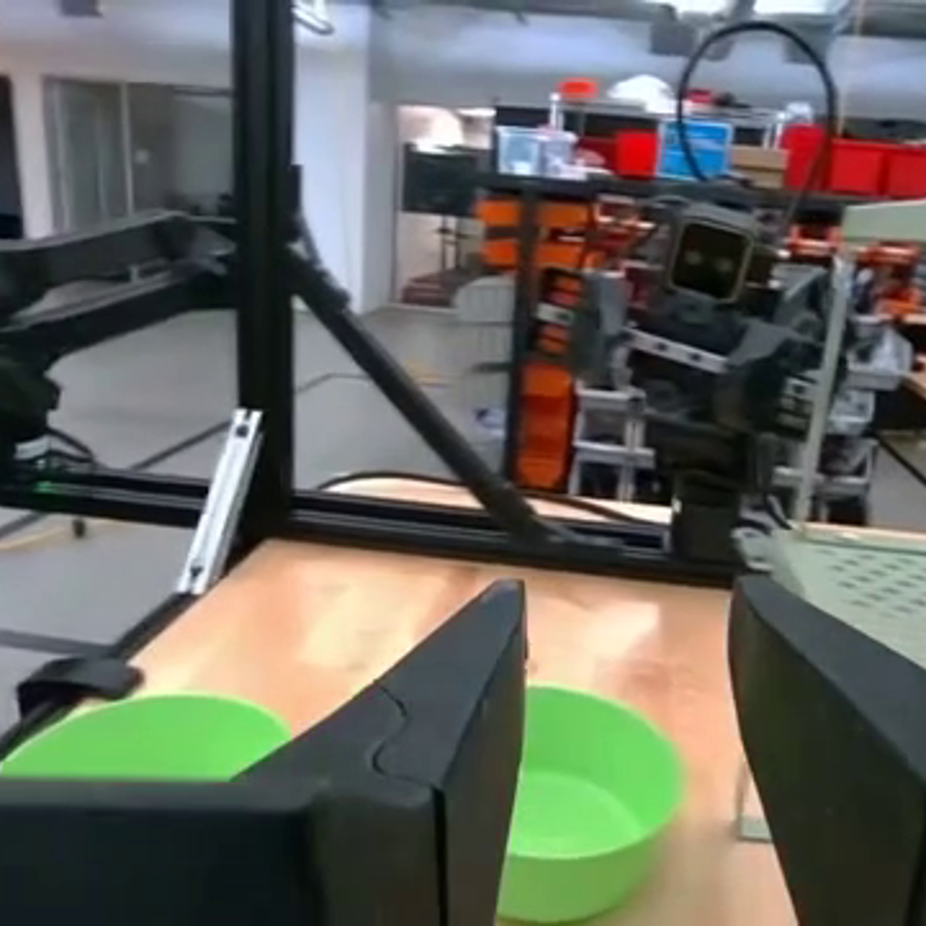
The green bowl seen at (598, 796) is at a depth of 16.0 inches.
In image space, the end effector points at the green bowl seen at (598, 796) after moving down.
